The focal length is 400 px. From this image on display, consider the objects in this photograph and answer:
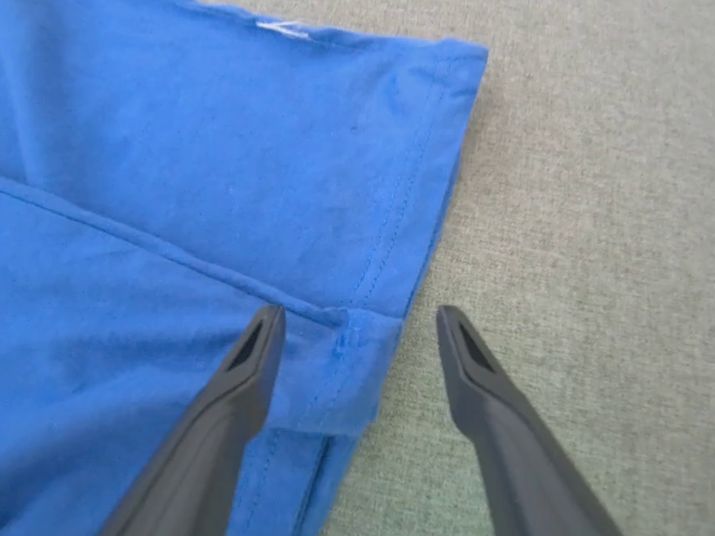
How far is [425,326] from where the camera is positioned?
0.439ft

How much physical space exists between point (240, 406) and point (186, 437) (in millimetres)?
12

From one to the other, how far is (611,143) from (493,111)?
51 millimetres

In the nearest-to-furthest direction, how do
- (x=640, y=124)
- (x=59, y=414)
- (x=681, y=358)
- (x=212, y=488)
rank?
(x=212, y=488), (x=59, y=414), (x=681, y=358), (x=640, y=124)

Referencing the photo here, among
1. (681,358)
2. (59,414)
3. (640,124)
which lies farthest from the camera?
(640,124)

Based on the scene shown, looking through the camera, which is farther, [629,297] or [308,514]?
[629,297]

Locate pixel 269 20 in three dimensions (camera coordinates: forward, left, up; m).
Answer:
(0.173, 0.039, 0.108)

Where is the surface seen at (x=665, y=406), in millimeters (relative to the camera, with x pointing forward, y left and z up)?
(129, -102, -46)

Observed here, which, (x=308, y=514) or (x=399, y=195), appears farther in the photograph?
(x=399, y=195)

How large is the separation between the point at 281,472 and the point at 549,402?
0.085 meters

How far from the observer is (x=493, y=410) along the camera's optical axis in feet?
0.248

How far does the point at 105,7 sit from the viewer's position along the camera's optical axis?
0.583 feet

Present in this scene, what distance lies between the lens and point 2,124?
15.5 cm

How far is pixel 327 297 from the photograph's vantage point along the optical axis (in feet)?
0.435

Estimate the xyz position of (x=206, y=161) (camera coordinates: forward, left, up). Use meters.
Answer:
(0.150, 0.057, 0.040)

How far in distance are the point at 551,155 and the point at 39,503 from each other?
0.204 m

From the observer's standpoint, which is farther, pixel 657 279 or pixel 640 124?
pixel 640 124

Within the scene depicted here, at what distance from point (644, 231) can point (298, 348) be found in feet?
0.448

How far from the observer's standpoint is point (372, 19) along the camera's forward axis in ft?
0.611

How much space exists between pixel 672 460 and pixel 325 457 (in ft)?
0.361

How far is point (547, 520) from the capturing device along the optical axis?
0.058 m

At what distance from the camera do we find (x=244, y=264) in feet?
0.447

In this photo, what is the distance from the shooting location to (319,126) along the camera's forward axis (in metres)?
0.158
